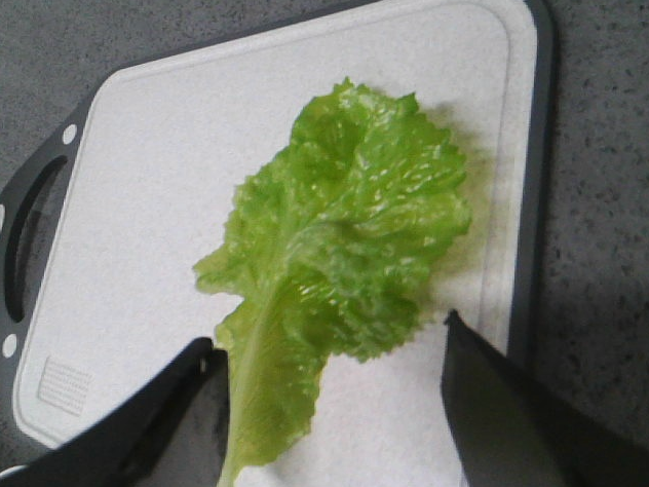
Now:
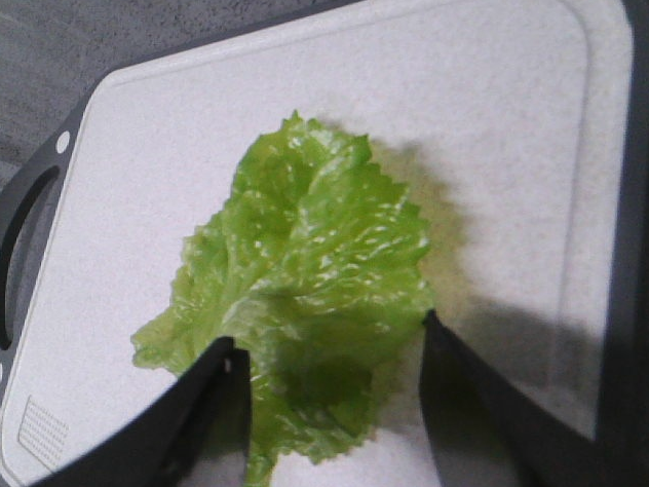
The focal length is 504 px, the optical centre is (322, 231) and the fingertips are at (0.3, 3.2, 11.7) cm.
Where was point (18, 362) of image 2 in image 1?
[34, 330]
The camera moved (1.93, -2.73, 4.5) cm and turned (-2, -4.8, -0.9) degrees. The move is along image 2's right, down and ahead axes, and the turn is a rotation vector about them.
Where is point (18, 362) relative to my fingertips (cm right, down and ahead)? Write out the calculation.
Same point in image 1: (34, 330)
Lens distortion: small
Corrected for the turn = (34, 330) rotated by (2, 4.8, 0.9) degrees = (88, 304)
Parallax in x = 88 - 18 = 70 px
Pixels from centre = 88 - 322 = -234 px
Depth = (focal length * move right - pixels from centre * move ahead) / parallax = (504 * 1.93 - (-234) * 4.5) / 70 = (972.72 - (-1053)) / 70 = 2025.72 / 70 = 28.9 cm
Right of the camera ≈ -17.2 cm
Down from the camera ≈ 7.4 cm
Offset = (right, down, depth) - fingertips = (-17.2, 7.4, 28.9) - (0.3, 3.2, 11.7) = (-17.5, 4.2, 17.2) cm
Would closing now pinch that exact spot? no
